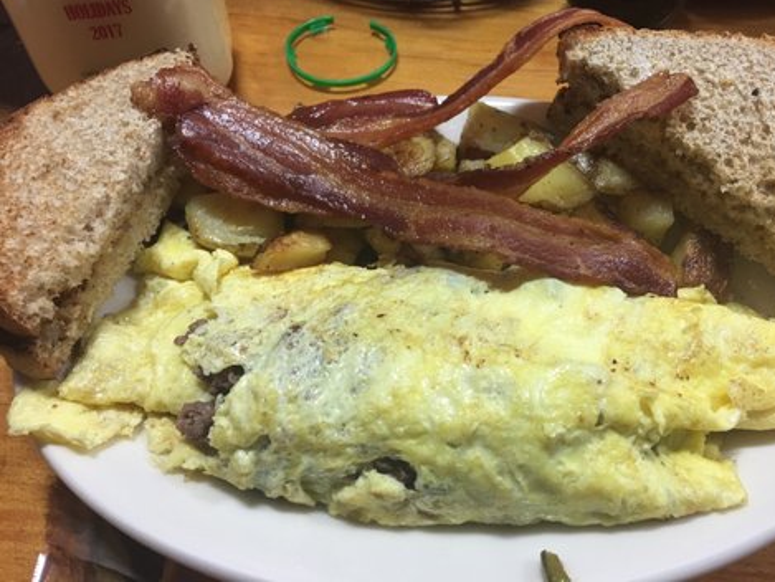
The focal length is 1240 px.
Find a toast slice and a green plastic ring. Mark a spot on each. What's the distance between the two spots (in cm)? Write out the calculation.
Toast slice: at (731, 143), depth ≈ 37.4 cm
Green plastic ring: at (326, 27), depth ≈ 52.9 cm
Difference in the image plane ≈ 15.0 cm
Depth difference = 52.9 − 37.4 = 15.5 cm
Straight-line distance = √(difference in the image plane² + depth difference²) = √(15.0² + 15.5²) = 21.6 cm
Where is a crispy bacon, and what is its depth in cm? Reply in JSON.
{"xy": [380, 190], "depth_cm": 36.9}
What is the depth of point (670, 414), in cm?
31.9
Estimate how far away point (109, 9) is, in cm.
43.2
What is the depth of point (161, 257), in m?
0.368
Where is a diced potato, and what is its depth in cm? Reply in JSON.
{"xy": [551, 184], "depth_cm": 37.9}
